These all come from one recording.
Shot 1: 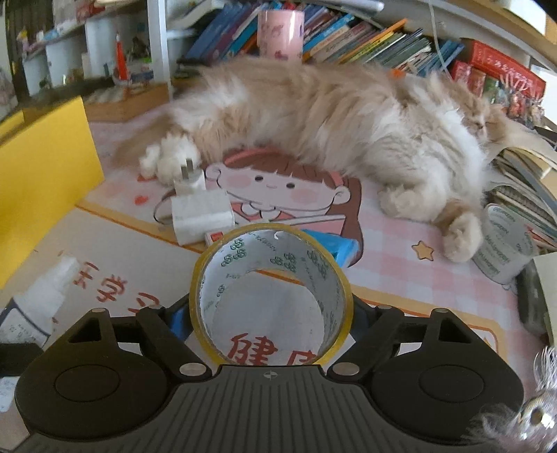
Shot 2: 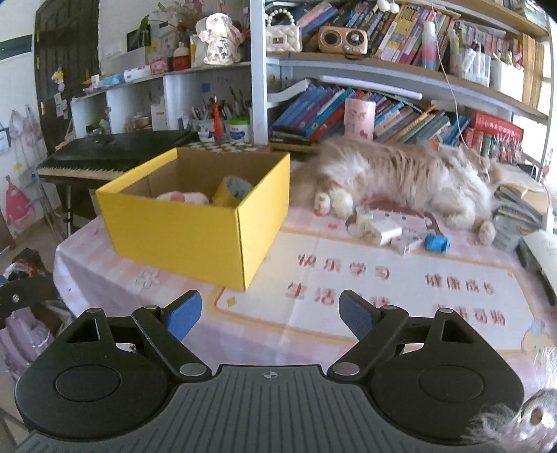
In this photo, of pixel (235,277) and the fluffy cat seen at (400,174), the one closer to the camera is pixel (235,277).
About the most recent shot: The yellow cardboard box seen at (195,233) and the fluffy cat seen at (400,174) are 17.3 inches apart.
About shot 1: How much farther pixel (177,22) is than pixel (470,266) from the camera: 8.8 inches.
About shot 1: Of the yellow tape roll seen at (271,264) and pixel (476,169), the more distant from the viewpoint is pixel (476,169).
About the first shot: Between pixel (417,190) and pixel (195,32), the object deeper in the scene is pixel (195,32).
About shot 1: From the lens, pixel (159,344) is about 2.5 inches away.
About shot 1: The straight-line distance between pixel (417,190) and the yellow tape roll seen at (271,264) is 7.4 inches.
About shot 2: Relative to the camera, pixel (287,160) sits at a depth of 16.3 inches.
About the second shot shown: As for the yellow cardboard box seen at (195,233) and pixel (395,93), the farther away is pixel (395,93).
